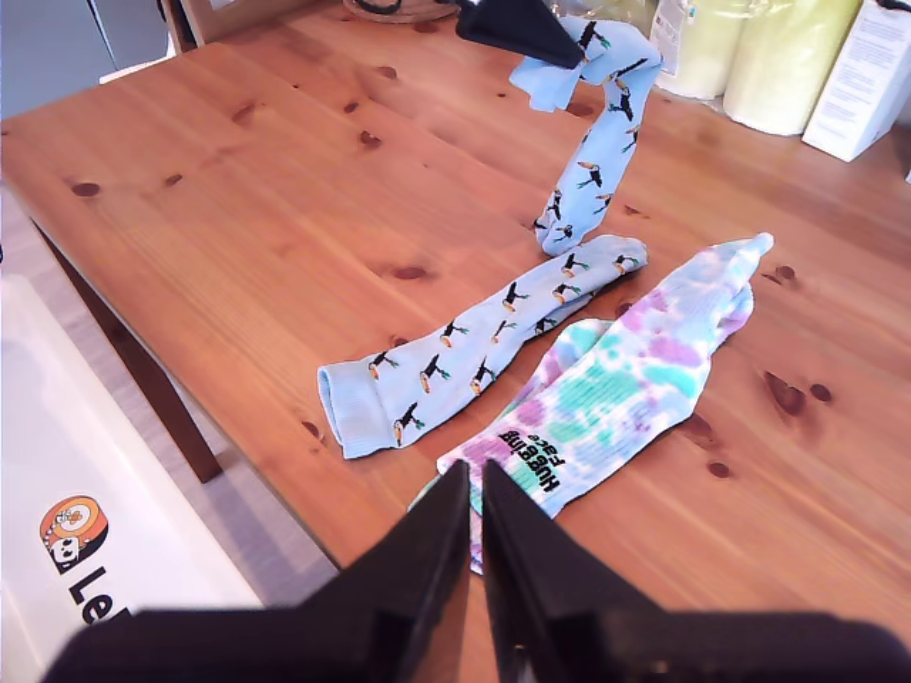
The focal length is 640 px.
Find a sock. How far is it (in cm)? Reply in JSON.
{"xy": [385, 399], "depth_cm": 45.5}
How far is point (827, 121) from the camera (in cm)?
65.5
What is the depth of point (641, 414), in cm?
43.1
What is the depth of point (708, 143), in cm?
68.7
